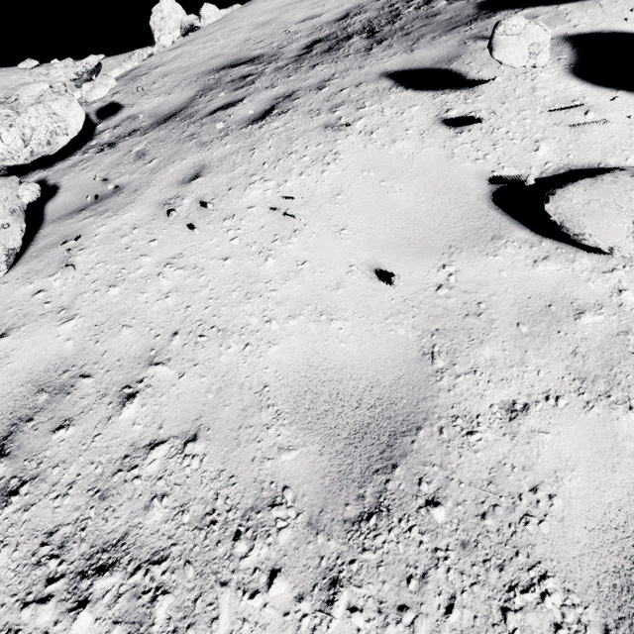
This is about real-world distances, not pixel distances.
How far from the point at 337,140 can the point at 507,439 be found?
2885mm

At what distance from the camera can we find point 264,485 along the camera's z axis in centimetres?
151

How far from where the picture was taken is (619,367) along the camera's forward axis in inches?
65.0

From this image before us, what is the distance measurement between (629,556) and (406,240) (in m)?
1.98

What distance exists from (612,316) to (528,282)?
0.46 m

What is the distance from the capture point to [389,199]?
262 centimetres

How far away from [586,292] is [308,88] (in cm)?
406

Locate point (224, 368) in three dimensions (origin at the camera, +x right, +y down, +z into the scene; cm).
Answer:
(-56, 31, 192)

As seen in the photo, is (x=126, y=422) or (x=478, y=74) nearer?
(x=126, y=422)

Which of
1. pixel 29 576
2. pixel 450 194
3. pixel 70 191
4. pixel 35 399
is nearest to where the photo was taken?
pixel 29 576

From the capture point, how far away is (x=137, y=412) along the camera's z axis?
1.81 meters

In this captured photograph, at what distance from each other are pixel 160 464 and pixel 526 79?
4.37 m

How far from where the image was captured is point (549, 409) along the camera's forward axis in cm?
157

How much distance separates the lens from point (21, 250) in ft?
10.4

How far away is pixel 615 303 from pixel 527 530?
4.71ft

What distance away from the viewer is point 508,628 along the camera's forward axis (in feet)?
3.74

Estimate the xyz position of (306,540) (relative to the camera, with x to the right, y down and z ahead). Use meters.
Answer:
(-0.04, 0.96, 1.36)

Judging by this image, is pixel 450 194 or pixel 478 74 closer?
pixel 450 194

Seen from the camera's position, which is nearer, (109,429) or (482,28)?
(109,429)

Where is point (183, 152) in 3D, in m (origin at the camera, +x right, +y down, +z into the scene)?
(-1.61, -1.99, 3.82)

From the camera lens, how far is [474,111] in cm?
296

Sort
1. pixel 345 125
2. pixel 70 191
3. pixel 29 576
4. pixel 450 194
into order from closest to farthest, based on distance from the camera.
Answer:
pixel 29 576, pixel 450 194, pixel 345 125, pixel 70 191

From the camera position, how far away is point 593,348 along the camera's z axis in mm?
1728
